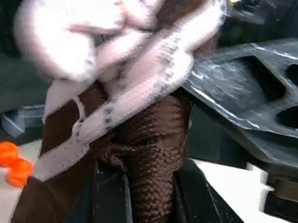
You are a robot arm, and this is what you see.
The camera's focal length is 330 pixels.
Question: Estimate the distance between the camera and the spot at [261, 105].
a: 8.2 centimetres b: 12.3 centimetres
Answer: a: 8.2 centimetres

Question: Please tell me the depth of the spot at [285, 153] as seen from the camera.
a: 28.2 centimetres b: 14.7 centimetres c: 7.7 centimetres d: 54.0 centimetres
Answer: c: 7.7 centimetres

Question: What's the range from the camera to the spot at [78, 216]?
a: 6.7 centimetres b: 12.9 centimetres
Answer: a: 6.7 centimetres

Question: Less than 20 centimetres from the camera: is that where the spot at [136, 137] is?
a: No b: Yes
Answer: b: Yes

